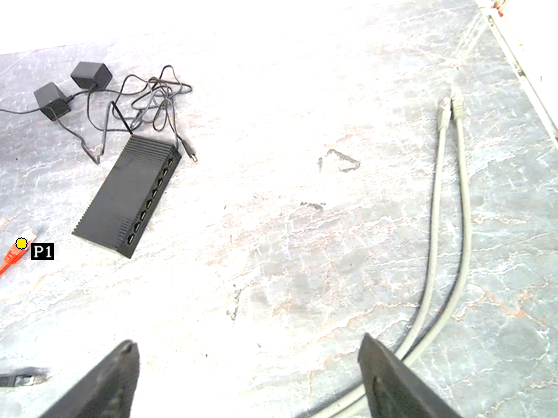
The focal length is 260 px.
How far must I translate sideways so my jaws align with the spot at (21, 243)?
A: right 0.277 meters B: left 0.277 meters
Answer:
B
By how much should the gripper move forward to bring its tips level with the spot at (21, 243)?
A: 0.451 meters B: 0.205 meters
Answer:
B
